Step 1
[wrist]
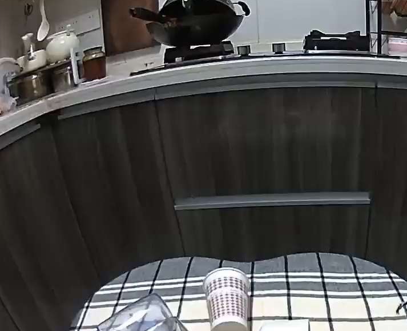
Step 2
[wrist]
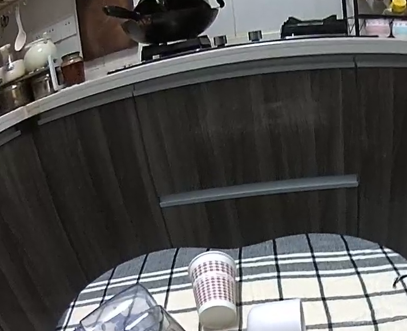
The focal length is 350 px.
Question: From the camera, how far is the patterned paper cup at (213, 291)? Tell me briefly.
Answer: It's roughly 0.444 meters from the lens.

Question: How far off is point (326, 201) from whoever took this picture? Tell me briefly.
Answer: That's 0.985 meters.

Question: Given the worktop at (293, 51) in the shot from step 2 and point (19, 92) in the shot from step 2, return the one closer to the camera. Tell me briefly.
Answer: The worktop at (293, 51) in the shot from step 2, I think.

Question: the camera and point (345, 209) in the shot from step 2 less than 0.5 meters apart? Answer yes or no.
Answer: no

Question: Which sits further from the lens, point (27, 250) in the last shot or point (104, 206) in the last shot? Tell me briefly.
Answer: I think point (104, 206) in the last shot.

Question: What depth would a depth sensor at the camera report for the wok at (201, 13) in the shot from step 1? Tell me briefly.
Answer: It's roughly 1.049 meters from the lens.

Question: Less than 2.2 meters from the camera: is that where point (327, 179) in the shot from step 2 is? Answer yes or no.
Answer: yes

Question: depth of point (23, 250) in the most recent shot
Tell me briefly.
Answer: I'd estimate 0.949 meters.

